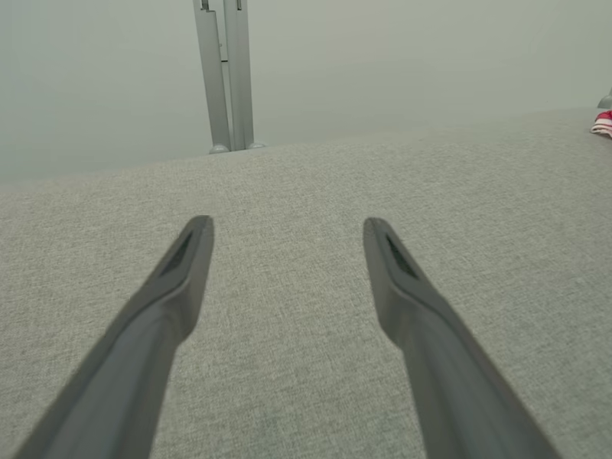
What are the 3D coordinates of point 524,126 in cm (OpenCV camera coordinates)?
(25.5, -12.1, 44.5)

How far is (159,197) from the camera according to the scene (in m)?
0.290

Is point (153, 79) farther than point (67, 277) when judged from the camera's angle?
Yes

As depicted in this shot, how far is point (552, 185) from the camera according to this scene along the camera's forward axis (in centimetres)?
31.7

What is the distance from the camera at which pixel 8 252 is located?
0.758 ft

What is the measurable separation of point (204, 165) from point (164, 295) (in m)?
0.294

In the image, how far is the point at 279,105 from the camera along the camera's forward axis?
67.6cm

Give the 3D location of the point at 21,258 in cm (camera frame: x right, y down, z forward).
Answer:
(-18.4, 1.9, 22.6)

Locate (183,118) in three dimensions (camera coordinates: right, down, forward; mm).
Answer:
(-218, -197, 637)

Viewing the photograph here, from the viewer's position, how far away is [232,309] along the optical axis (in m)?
0.199

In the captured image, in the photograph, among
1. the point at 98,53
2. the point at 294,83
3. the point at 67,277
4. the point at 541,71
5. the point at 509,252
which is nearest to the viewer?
the point at 67,277

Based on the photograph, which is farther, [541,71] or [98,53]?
[541,71]

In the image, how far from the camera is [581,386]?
6.94 inches

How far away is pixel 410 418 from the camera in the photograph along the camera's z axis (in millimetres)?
161

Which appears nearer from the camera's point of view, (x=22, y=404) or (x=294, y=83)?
(x=22, y=404)

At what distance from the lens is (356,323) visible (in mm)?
195

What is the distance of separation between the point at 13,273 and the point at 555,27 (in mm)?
1018

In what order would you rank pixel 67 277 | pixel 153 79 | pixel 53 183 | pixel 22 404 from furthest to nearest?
pixel 153 79 > pixel 53 183 > pixel 67 277 > pixel 22 404

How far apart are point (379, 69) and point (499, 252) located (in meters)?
0.557

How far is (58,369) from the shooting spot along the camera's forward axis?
0.168 meters

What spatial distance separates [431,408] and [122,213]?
0.258 meters

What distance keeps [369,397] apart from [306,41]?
607mm
